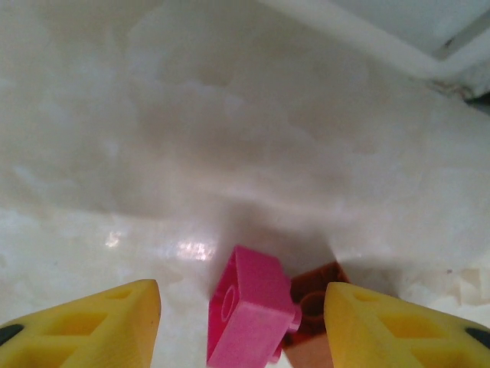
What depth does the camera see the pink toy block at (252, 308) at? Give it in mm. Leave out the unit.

93

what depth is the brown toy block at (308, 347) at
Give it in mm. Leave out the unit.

100

